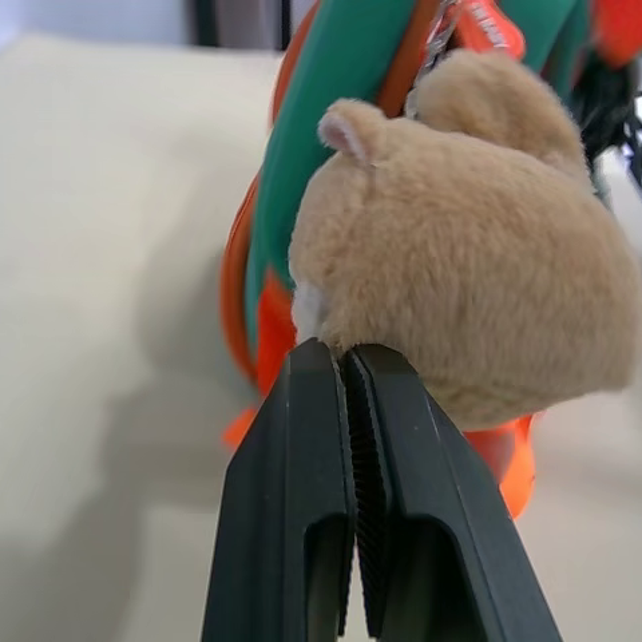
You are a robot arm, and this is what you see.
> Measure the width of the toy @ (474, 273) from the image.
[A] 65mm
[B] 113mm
[A]
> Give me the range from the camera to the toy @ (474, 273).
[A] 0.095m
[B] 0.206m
[A]
